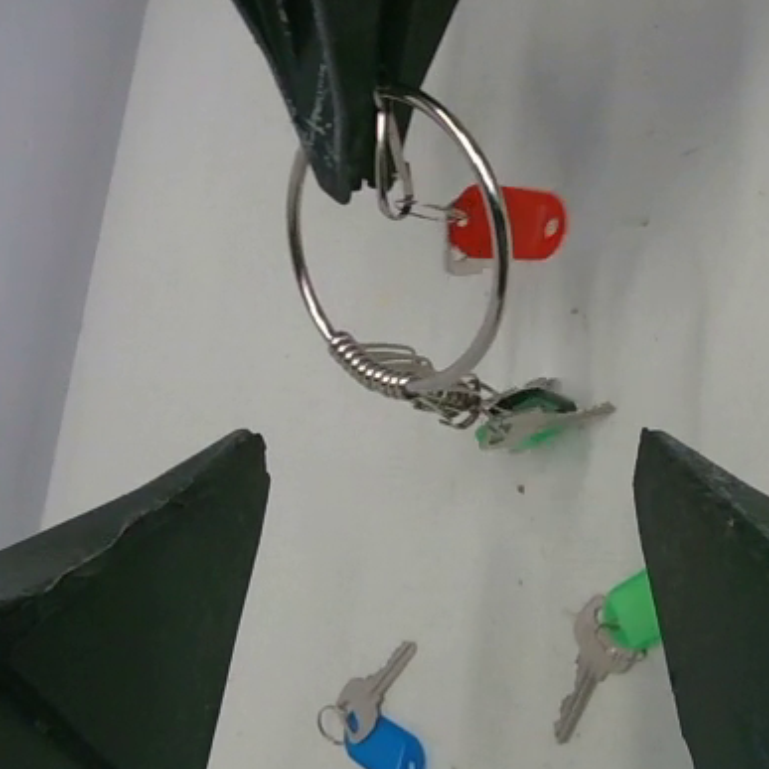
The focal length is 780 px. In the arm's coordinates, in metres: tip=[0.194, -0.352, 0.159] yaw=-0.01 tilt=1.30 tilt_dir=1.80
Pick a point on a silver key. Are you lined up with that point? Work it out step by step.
Silver key: at (360, 698)
Going straight down, the gripper lands at: (743, 519)
Gap right in the image: about -0.175 m
Gap up in the image: about -0.062 m
Image right, in the arm's axes = (cos(yaw), sin(yaw)) = (cos(-0.01), sin(-0.01)) = (1.000, -0.010)
Image up, in the arm's axes = (-sin(yaw), cos(yaw)) = (0.010, 1.000)
Move = gap right * image right + gap up * image up = -0.175 * (1.000, -0.010) + (-0.062) * (0.010, 1.000) = (-0.176, -0.060) m
Target = tip + move = (0.194, -0.352) + (-0.176, -0.060) = (0.018, -0.412) m
Length of the move = sqrt((-0.176)^2 + (-0.060)^2) = 0.186 m
Lined up (within 0.02 m)? 0.186 >= 0.02, so no
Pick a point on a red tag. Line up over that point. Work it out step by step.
Red tag: at (537, 211)
Going straight down, the gripper lands at: (743, 519)
Gap right in the image: about -0.012 m
Gap up in the image: about 0.075 m
Image right, in the arm's axes = (cos(yaw), sin(yaw)) = (cos(-0.01), sin(-0.01)) = (1.000, -0.010)
Image up, in the arm's axes = (-sin(yaw), cos(yaw)) = (0.010, 1.000)
Move = gap right * image right + gap up * image up = -0.012 * (1.000, -0.010) + 0.075 * (0.010, 1.000) = (-0.011, 0.075) m
Target = tip + move = (0.194, -0.352) + (-0.011, 0.075) = (0.183, -0.277) m
Length of the move = sqrt((-0.011)^2 + 0.075^2) = 0.076 m
Lined up already (within 0.02 m)? 0.076 >= 0.02, so no
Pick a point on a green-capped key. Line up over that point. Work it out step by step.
Green-capped key: at (630, 618)
Going straight down, the gripper lands at: (743, 519)
Gap right in the image: about -0.041 m
Gap up in the image: about -0.029 m
Image right, in the arm's axes = (cos(yaw), sin(yaw)) = (cos(-0.01), sin(-0.01)) = (1.000, -0.010)
Image up, in the arm's axes = (-sin(yaw), cos(yaw)) = (0.010, 1.000)
Move = gap right * image right + gap up * image up = -0.041 * (1.000, -0.010) + (-0.029) * (0.010, 1.000) = (-0.041, -0.029) m
Target = tip + move = (0.194, -0.352) + (-0.041, -0.029) = (0.153, -0.381) m
Length of the move = sqrt((-0.041)^2 + (-0.029)^2) = 0.050 m
Lined up already (within 0.02 m)? 0.050 >= 0.02, so no
